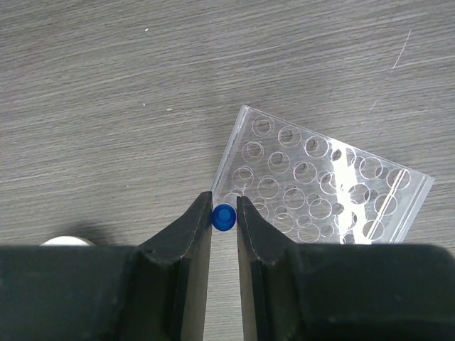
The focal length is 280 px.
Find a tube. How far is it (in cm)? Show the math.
Location: (225, 217)
Endpoints: (224, 204), (224, 231)
Size in pixels = 231 - 204 = 27 px
True size ≈ 1.3 cm
Distance = focal length · true size / size in pixels = 280 · 1.3 / 27 = 13.5 cm
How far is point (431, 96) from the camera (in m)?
0.199
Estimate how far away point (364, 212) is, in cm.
21.6
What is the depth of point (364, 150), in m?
0.210
